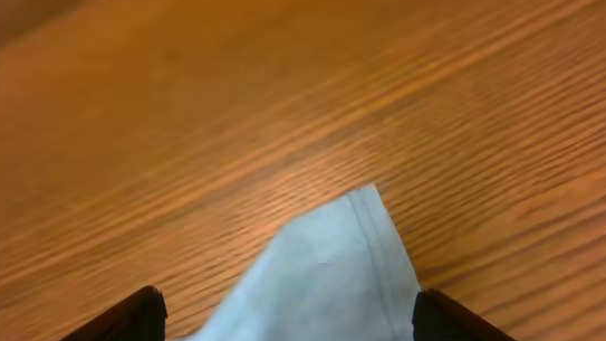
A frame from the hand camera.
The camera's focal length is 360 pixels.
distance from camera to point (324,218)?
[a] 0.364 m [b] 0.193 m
[b]

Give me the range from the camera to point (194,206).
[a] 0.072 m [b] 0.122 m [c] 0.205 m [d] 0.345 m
[c]

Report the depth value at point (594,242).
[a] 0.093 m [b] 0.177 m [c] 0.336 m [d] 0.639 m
[b]

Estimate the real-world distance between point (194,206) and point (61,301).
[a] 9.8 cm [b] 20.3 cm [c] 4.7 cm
[a]

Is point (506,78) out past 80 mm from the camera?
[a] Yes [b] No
[a]

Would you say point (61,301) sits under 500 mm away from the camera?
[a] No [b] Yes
[b]

